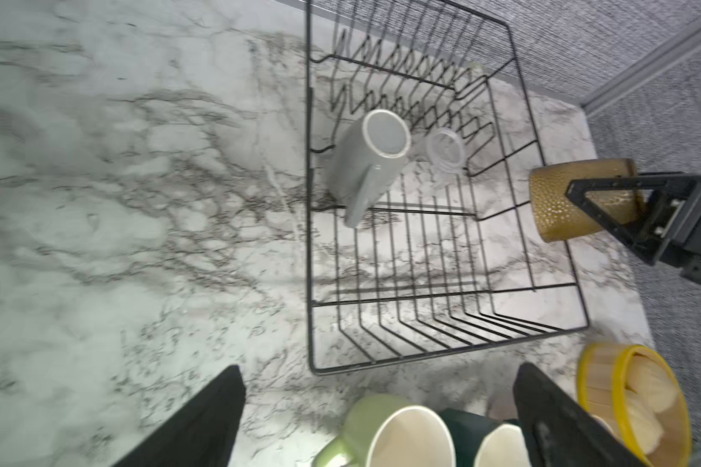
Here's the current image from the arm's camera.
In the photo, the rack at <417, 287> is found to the right of the gripper.
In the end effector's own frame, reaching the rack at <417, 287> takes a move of 6 cm right, 17 cm down and 24 cm forward.
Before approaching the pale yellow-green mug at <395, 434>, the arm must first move 2 cm right and 23 cm down.
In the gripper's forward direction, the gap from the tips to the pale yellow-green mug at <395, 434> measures 11 cm.
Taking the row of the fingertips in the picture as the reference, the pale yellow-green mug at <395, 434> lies below it.
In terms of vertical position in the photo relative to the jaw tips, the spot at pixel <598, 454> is further down.
